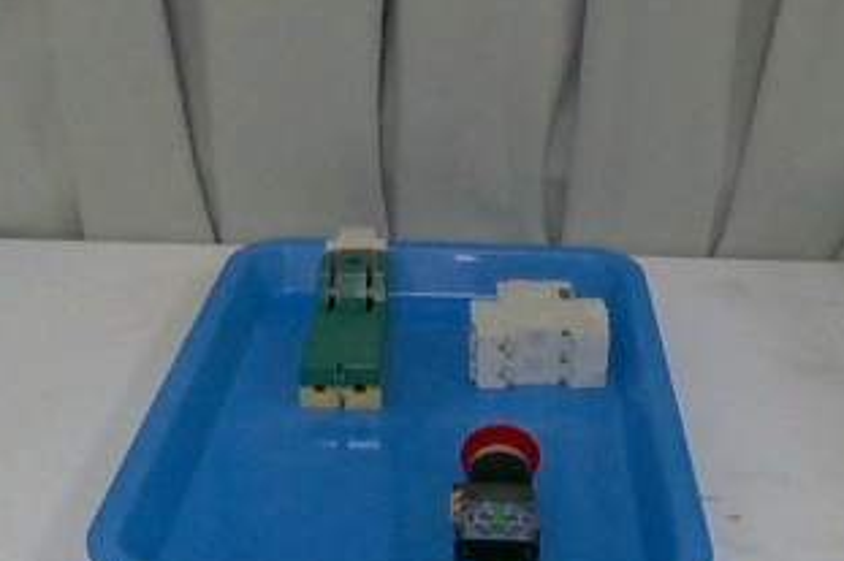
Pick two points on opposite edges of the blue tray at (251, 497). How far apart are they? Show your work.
True span ≈ 26.1 cm
Edge pixels: (146, 416), (683, 437)
Span in the image = √((683 − 146)² + (437 − 416)²) = 537 px
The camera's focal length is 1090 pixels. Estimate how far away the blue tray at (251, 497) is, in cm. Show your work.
Depth = focal length × true span / span in the image = 1090 × 26.1 / 537 = 53.0 cm
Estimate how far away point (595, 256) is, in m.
0.69
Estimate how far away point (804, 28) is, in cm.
65.3
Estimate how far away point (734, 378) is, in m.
0.63
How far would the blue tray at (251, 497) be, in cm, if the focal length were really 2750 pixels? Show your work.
Depth = focal length × true span / span in the image = 2750 × 26.1 / 537 = 133.7 cm
